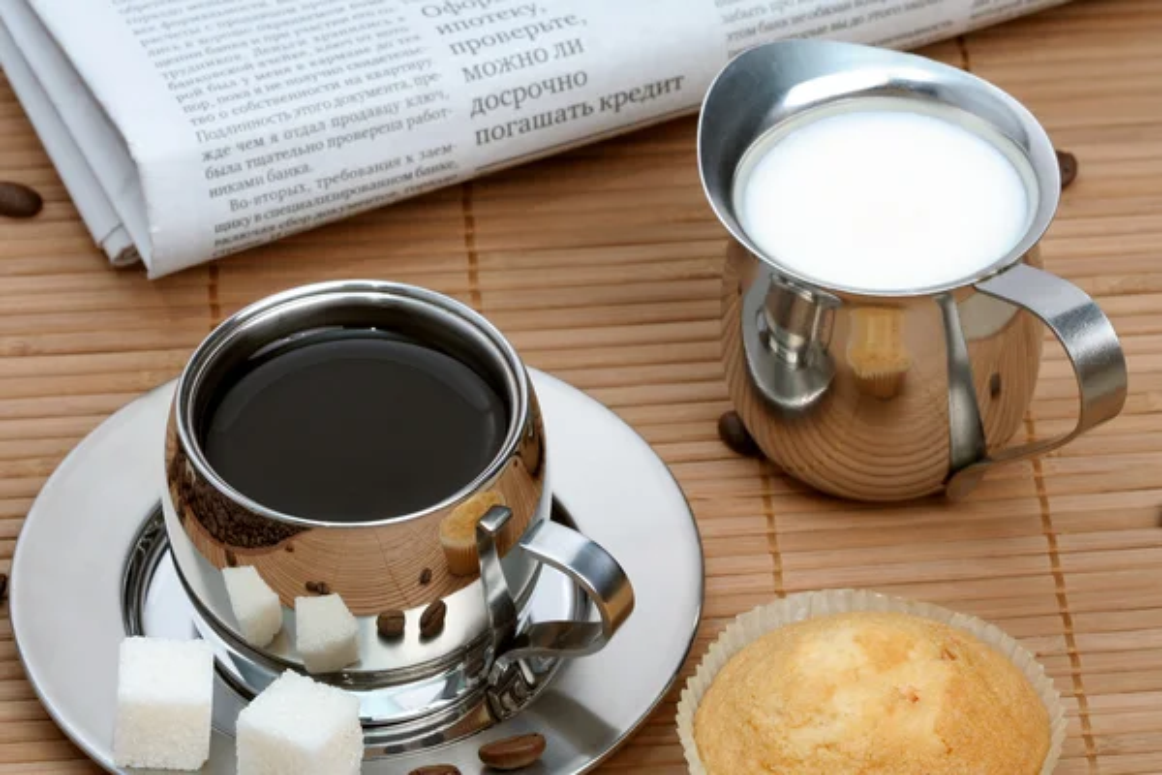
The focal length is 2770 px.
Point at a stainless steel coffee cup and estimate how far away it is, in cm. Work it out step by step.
Position in the image: (392, 537)
Edges: (183, 374), (581, 653)
Apparent size = √((581 − 183)² + (653 − 374)²) = 486 px
Actual size ≈ 8.6 cm
Depth = focal length × actual size / apparent size = 2770 × 8.6 / 486 = 49.0 cm
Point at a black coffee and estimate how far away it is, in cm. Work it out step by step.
Position in the image: (353, 425)
Edges: (206, 433), (504, 421)
Apparent size = √((504 − 206)² + (433 − 421)²) = 298 px
Actual size ≈ 5.3 cm
Depth = focal length × actual size / apparent size = 2770 × 5.3 / 298 = 49.3 cm
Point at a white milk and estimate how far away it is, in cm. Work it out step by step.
Position in the image: (882, 200)
Edges: (734, 196), (1029, 204)
Apparent size = √((1029 − 734)² + (204 − 196)²) = 295 px
Actual size ≈ 5.8 cm
Depth = focal length × actual size / apparent size = 2770 × 5.8 / 295 = 54.5 cm
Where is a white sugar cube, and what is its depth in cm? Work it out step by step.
Position in the image: (163, 704)
Edges: (157, 768), (167, 642)
Apparent size = √((167 − 157)² + (768 − 642)²) = 126 px
Actual size ≈ 2.2 cm
Depth = focal length × actual size / apparent size = 2770 × 2.2 / 126 = 48.4 cm
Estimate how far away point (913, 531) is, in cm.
56.4
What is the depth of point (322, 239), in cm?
62.2
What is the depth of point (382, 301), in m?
0.510
